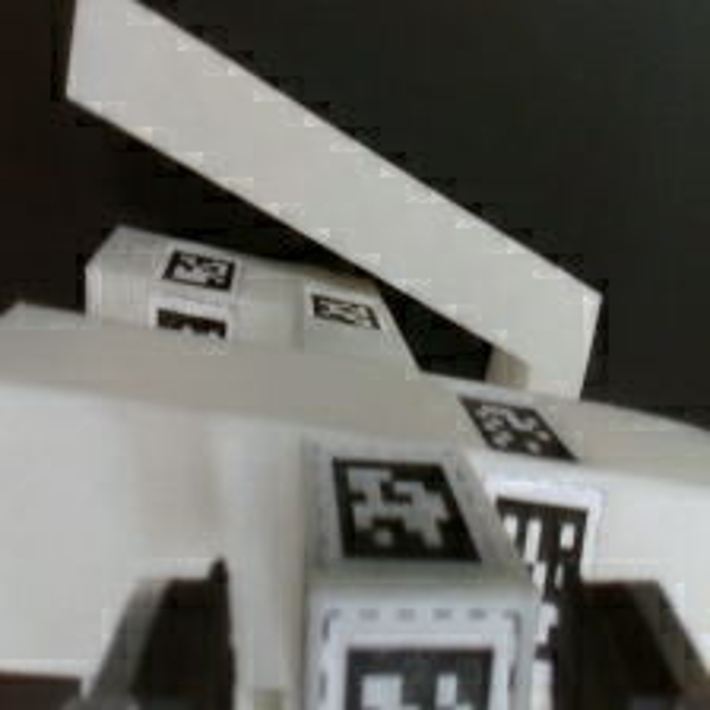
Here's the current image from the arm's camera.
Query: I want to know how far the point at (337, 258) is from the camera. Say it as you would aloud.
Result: nineteen centimetres
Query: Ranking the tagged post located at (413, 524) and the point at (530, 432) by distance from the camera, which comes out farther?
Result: the point at (530, 432)
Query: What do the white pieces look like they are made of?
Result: They look like smooth plastic, though the photo is too blurry to be certain.
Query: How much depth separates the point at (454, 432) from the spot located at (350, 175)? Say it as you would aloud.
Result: five centimetres
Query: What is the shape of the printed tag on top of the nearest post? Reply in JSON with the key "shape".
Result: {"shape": "square"}
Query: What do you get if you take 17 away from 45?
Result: 28
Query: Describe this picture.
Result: Several white block-like parts, some with black-and-white square tags, sit against a dark background, with two blurry dark gripper fingers at the bottom.
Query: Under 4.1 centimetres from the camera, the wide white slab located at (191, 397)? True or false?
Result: false
